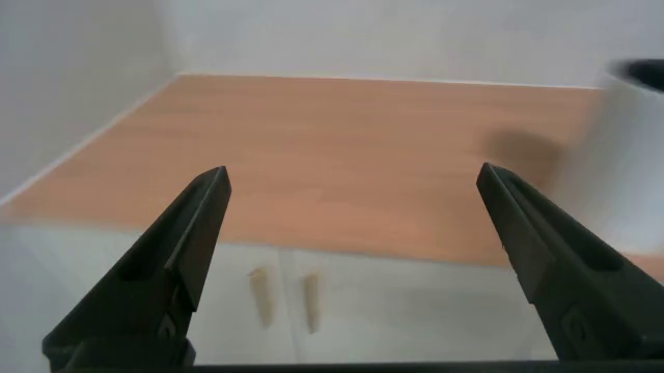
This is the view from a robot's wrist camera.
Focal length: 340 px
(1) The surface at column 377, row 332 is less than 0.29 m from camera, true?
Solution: nope
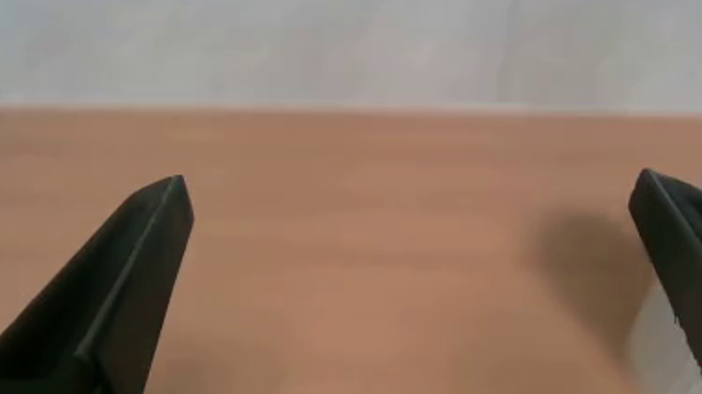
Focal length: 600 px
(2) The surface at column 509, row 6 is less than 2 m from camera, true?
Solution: yep
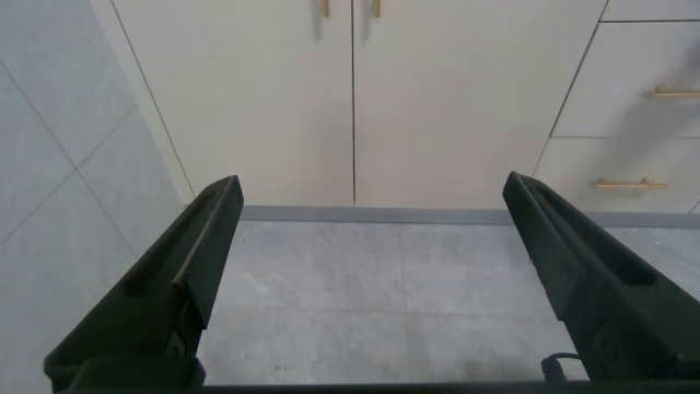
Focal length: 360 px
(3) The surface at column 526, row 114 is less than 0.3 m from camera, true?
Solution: nope
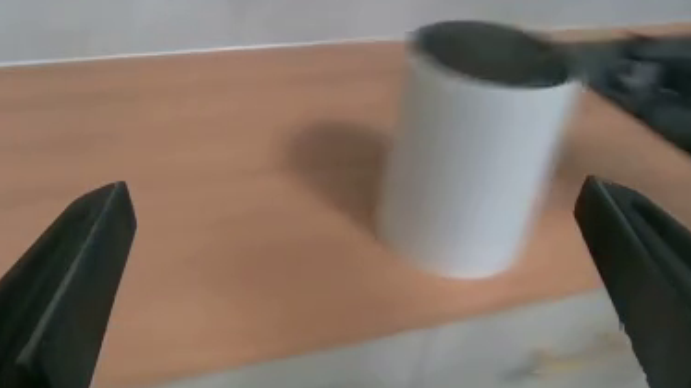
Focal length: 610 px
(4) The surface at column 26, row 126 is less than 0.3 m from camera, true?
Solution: nope
